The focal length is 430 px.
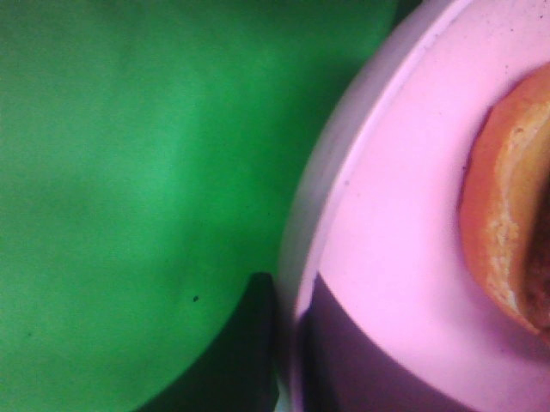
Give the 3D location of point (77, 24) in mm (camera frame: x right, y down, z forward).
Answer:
(-73, -61, 160)

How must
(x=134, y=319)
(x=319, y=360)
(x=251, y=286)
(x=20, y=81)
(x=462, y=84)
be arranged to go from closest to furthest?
(x=319, y=360)
(x=251, y=286)
(x=462, y=84)
(x=20, y=81)
(x=134, y=319)

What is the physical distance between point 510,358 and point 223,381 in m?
0.135

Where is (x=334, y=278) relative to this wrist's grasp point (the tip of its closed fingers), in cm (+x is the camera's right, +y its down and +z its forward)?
(1.7, -0.6, 0.2)

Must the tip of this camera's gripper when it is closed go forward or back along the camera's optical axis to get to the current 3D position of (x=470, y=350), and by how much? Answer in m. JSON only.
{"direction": "forward", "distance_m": 0.033}

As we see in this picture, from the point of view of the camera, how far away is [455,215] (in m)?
0.145

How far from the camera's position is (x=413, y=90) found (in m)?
0.118

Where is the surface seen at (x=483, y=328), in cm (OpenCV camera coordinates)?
(7.4, 4.9, 15.5)

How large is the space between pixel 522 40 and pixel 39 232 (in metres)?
0.178

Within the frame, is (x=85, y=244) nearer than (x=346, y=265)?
No

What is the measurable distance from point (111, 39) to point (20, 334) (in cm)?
11.9

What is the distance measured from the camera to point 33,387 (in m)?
0.176

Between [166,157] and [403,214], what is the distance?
0.351 feet

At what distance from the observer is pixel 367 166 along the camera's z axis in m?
0.120

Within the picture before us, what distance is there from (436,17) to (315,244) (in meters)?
0.051

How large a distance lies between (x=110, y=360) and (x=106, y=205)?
71 millimetres

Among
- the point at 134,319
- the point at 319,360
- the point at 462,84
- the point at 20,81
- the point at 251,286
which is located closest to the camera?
the point at 319,360

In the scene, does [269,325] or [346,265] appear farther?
[346,265]

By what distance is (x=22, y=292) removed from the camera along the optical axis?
16.6 cm

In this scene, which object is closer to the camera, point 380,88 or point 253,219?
point 380,88

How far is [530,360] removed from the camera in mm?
161

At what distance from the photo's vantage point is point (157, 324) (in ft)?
0.658

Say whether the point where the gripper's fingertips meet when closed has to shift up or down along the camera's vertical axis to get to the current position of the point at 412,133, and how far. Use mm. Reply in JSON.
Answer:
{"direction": "up", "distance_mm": 48}

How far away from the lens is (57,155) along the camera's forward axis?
0.164m

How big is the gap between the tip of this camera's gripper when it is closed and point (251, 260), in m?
0.105

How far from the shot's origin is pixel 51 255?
16.9 cm

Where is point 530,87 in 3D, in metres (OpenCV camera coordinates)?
(0.078, -0.032, 0.133)
